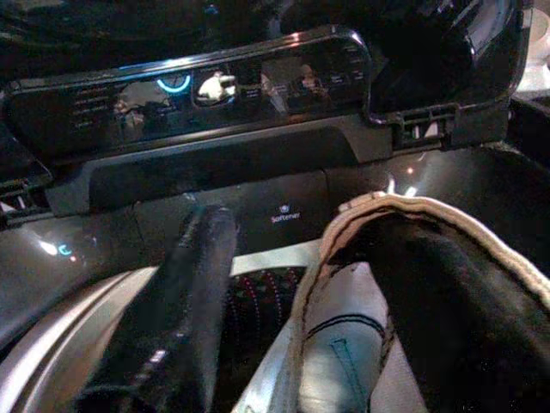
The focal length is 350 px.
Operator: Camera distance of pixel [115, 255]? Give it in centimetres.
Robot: That's 34.2cm.
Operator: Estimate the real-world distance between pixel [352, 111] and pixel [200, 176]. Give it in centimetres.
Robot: They're about 15.1cm apart.
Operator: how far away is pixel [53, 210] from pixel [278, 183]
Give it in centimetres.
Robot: Somewhere around 20.6cm.
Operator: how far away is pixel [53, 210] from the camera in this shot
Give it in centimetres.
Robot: It's 31.2cm away.
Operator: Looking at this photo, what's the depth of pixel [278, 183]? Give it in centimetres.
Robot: Around 34.4cm.
